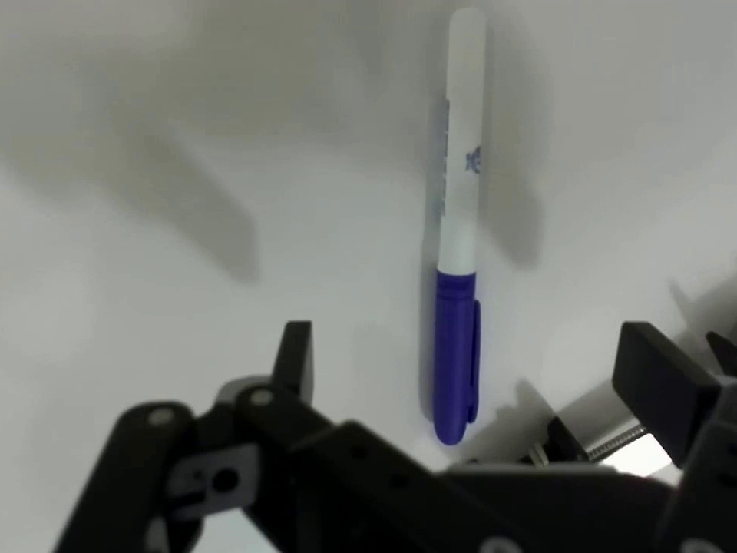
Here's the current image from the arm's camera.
The range offset of point (391, 409) beyond point (126, 48) is 4 centimetres.
The camera is separated from point (388, 300) by 19 centimetres.
The estimated distance from point (388, 300) to point (391, 409) is 4 centimetres.
Point (64, 469) appears at a camera distance of 20 centimetres.
Point (84, 41) has a depth from the camera of 15 centimetres.
The Euclidean distance from point (64, 469) to point (603, 412) measures 19 centimetres.
Relative to the camera, point (603, 412) sits at a depth of 21 centimetres.
Seen from the camera, point (194, 385) lies at a depth of 19 centimetres.
